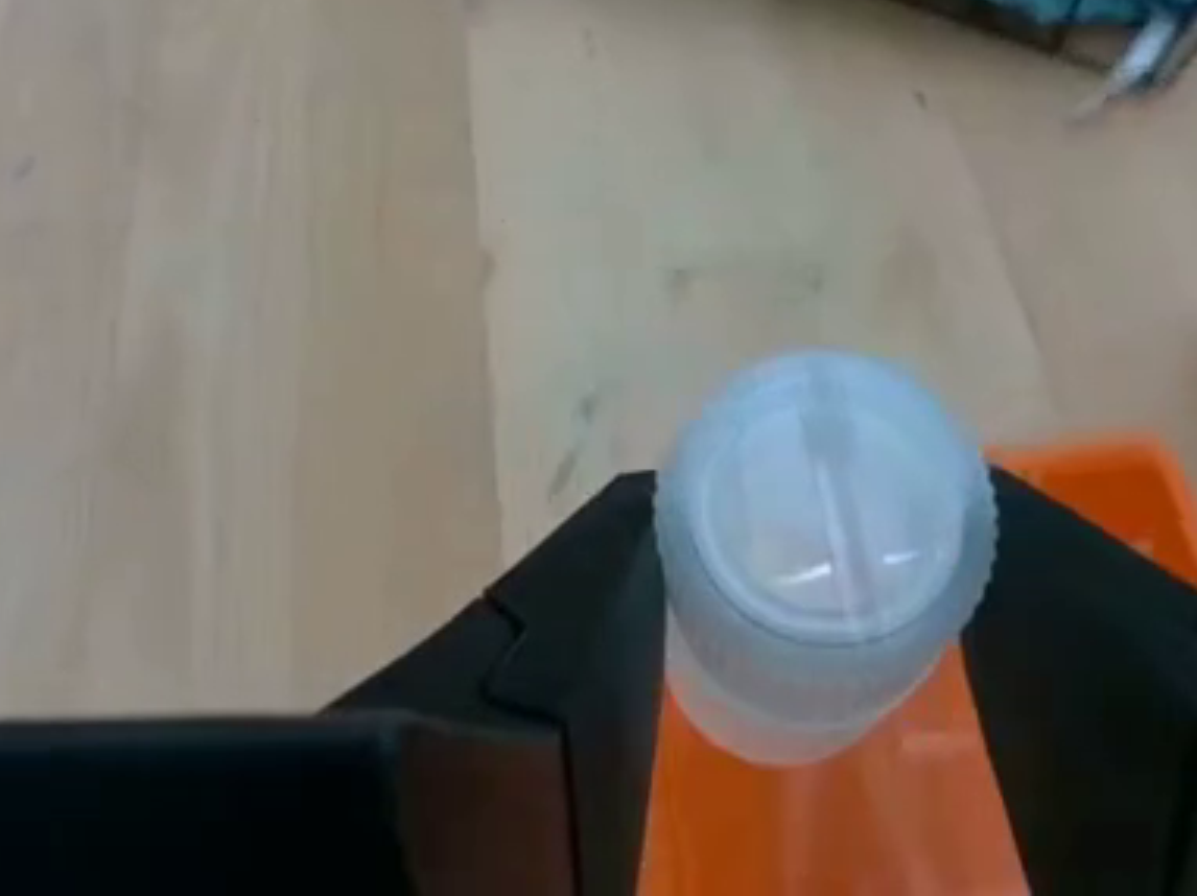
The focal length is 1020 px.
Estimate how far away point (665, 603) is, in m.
0.091
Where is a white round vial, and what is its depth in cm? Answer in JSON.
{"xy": [822, 502], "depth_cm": 8.7}
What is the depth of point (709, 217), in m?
0.280
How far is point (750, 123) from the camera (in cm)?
29.8
